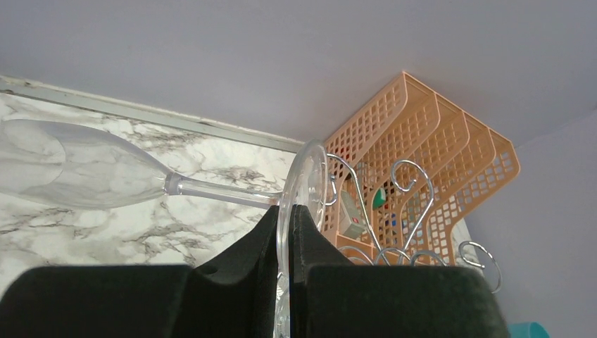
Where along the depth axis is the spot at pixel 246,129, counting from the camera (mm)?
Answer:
Roughly 662 mm from the viewpoint.
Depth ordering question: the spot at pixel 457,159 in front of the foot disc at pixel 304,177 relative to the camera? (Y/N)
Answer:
N
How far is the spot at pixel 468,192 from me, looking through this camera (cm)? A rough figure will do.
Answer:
Estimated at 71 cm.
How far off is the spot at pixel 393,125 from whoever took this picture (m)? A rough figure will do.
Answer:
Estimated at 0.65 m.
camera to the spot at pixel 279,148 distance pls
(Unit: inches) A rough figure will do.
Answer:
It's roughly 27 in from the lens.
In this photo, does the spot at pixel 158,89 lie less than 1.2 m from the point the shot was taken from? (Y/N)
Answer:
Y
